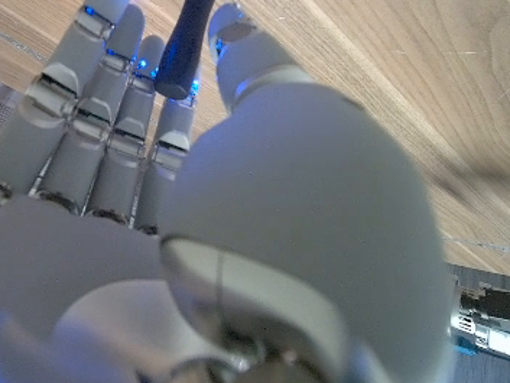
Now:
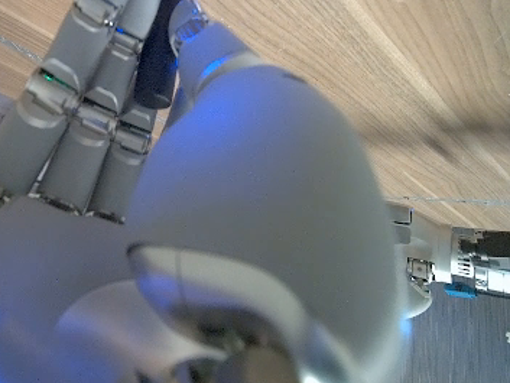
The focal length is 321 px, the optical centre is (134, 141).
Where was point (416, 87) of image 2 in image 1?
[422, 131]
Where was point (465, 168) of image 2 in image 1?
[479, 213]
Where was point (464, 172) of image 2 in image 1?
[478, 217]
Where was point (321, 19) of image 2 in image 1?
[324, 60]
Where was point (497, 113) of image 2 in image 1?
[508, 164]
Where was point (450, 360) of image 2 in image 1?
out of view
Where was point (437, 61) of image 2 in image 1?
[441, 109]
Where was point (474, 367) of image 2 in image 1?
out of view
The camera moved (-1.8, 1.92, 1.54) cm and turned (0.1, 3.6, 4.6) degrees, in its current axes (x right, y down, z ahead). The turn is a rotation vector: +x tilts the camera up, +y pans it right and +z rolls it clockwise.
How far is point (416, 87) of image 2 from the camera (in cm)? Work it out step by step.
In image 1: (422, 131)
Lens distortion: small
Corrected for the turn = (422, 131) rotated by (-0.1, -3.6, -4.6) degrees = (386, 111)
Disparity in x = 386 - 416 = -30 px
Pixels from centre = 386 - 134 = 252 px
Depth = (focal length * move right - pixels from centre * move ahead) / disparity = (321 * (-1.8) - 252 * 1.54) / (-30) = (-577.8 - 388.08) / (-30) = -965.88 / (-30) = 32.2 cm
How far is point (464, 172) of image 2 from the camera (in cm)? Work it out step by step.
In image 1: (478, 217)
Lens distortion: small
Corrected for the turn = (478, 217) rotated by (-0.1, -3.6, -4.6) degrees = (442, 188)
Disparity in x = 442 - 464 = -22 px
Pixels from centre = 442 - 134 = 308 px
Depth = (focal length * move right - pixels from centre * move ahead) / disparity = (321 * (-1.8) - 308 * 1.54) / (-22) = (-577.8 - 474.32) / (-22) = -1052.12 / (-22) = 47.8 cm
